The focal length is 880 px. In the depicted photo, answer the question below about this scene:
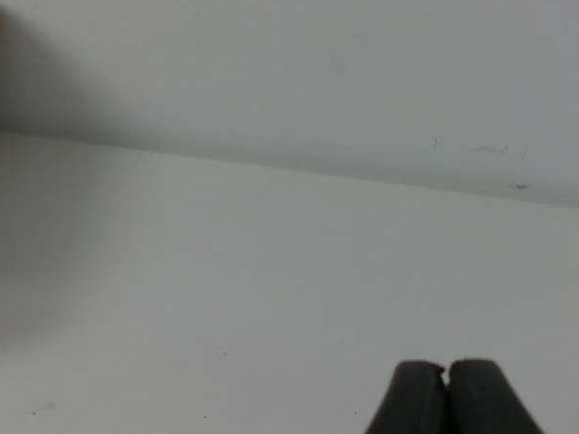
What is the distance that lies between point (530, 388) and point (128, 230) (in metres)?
0.238

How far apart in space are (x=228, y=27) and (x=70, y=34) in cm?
9.4

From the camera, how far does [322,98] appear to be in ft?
1.865

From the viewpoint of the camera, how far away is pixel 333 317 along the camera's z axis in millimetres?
475

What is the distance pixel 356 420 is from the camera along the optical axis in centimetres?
42.0

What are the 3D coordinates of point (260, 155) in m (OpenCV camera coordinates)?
(-0.019, -0.041, 0.599)

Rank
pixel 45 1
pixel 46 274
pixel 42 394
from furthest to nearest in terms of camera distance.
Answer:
pixel 45 1 → pixel 46 274 → pixel 42 394

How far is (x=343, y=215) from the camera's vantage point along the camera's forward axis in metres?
0.552

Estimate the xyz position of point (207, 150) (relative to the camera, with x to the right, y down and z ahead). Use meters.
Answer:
(-0.054, -0.045, 0.598)

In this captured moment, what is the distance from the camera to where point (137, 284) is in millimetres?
477

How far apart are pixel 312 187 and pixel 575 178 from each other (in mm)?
186

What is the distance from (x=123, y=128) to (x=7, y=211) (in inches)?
4.15

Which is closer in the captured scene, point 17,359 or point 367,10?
point 17,359

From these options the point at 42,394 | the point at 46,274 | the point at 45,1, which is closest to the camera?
the point at 42,394

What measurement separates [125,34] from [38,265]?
0.155 meters

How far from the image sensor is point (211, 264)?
1.635ft

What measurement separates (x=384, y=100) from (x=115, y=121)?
17.3cm

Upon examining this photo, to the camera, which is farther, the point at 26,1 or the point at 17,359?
the point at 26,1

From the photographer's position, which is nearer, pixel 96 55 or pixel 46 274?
pixel 46 274

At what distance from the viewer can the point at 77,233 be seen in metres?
0.505

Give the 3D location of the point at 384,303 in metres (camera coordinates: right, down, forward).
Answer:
(0.052, 0.048, 0.489)

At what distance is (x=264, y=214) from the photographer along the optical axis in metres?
0.543

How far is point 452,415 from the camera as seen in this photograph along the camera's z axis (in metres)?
0.097
